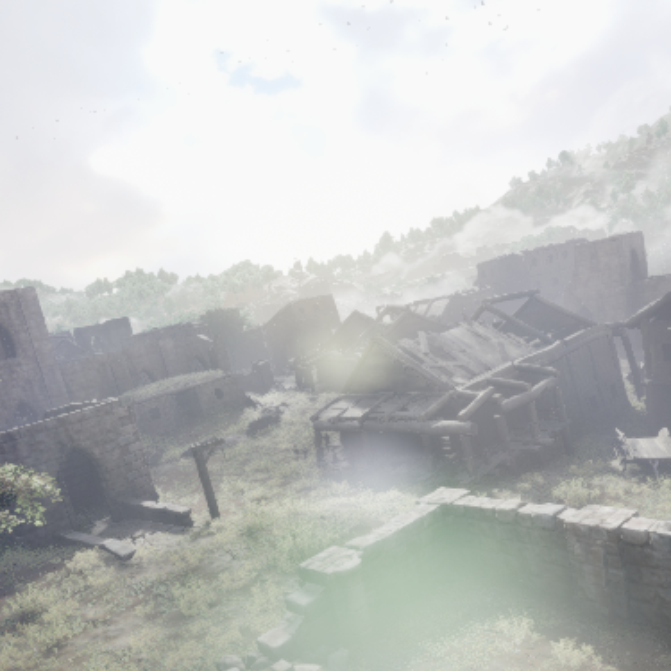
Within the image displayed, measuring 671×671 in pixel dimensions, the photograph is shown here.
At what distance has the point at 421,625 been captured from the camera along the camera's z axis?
539 inches

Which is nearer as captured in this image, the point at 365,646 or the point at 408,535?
the point at 365,646

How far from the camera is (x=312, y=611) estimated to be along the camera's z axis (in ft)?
43.0

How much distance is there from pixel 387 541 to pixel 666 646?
6.94m

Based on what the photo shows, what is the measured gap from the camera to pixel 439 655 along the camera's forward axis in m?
12.3

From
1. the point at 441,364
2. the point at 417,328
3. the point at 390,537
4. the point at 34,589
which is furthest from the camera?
the point at 417,328

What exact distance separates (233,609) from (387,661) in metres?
5.58

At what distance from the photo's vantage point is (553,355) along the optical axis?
31591mm

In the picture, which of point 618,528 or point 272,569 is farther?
point 272,569

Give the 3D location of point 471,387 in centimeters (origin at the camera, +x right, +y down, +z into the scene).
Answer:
(660, 268, 2741)

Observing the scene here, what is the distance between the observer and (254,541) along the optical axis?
19.8 m

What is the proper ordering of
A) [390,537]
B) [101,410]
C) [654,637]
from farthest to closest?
[101,410], [390,537], [654,637]

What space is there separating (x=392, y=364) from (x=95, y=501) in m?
17.5

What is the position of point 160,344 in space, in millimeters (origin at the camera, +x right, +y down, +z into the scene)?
(-15210, 1186, 50727)

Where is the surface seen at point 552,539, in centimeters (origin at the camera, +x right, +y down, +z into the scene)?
(566, 538, 1416)

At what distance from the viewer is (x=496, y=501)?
15914 mm

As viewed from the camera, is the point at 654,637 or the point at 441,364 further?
the point at 441,364

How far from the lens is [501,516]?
15208 mm

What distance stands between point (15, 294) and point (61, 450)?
23987 mm

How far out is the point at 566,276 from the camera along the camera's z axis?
7051 cm

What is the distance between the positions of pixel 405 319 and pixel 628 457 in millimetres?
23314

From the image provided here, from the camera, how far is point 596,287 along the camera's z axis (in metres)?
54.9

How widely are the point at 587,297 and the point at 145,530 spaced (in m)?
47.3
